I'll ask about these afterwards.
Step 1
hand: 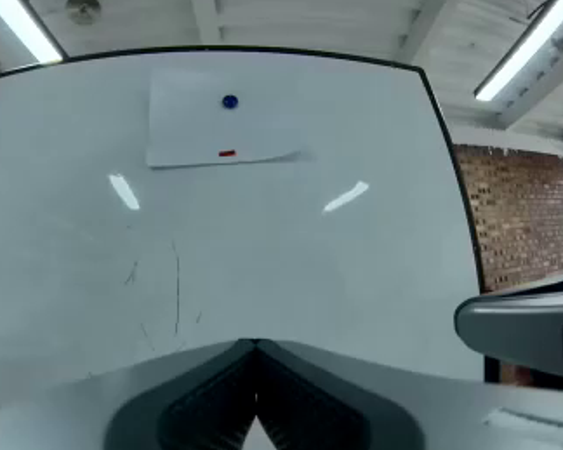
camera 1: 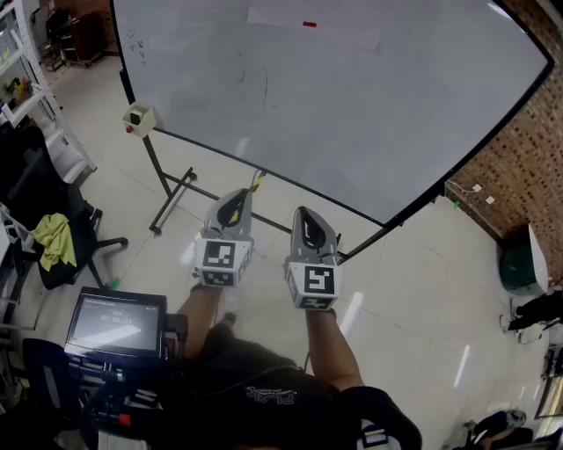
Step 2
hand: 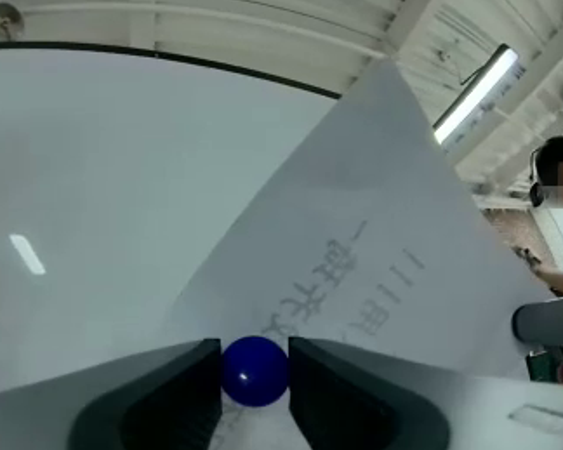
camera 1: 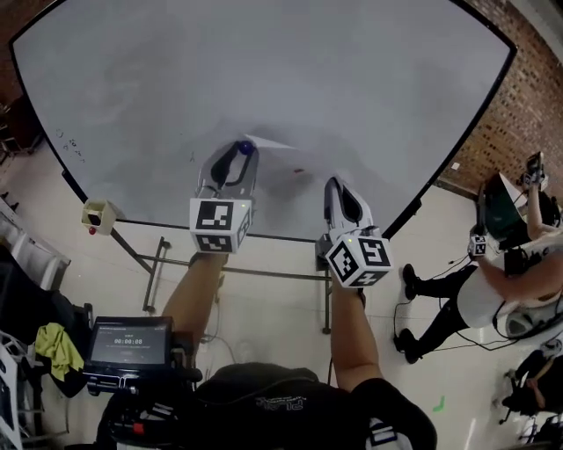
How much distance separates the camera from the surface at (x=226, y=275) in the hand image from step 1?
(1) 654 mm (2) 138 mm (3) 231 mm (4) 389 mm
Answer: 4
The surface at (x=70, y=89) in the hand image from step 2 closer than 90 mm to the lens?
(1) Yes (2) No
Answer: 2
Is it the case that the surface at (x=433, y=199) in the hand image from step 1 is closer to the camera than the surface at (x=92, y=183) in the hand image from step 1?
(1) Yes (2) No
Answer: 2
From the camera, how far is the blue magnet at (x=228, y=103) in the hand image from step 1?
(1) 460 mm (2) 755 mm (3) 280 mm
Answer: 1
